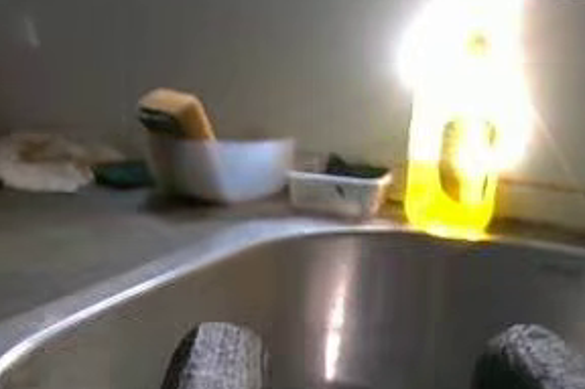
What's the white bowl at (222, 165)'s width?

Just about 53 millimetres.

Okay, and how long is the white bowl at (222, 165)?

I'd guess 116 millimetres.

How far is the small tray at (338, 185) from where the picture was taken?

687 millimetres or so.

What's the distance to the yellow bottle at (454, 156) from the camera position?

About 655 millimetres from the camera.

